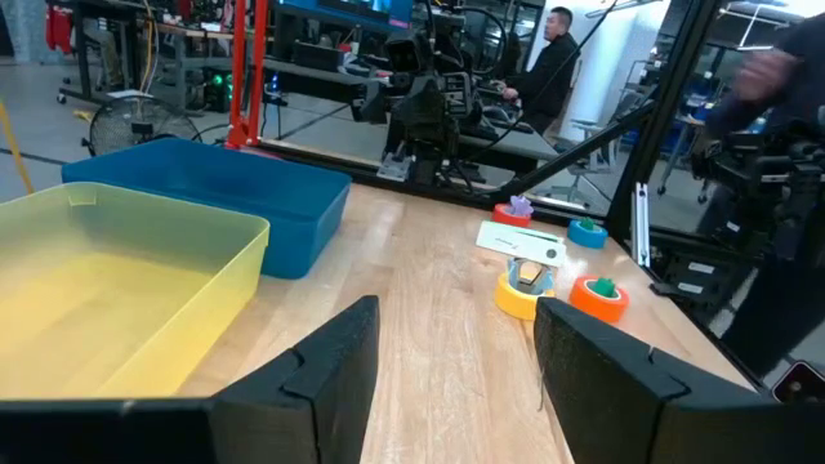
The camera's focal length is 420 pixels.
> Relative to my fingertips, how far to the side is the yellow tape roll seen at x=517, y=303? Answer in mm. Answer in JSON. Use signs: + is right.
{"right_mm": 95}
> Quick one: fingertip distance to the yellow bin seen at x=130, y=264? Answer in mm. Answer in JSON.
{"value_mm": 394}
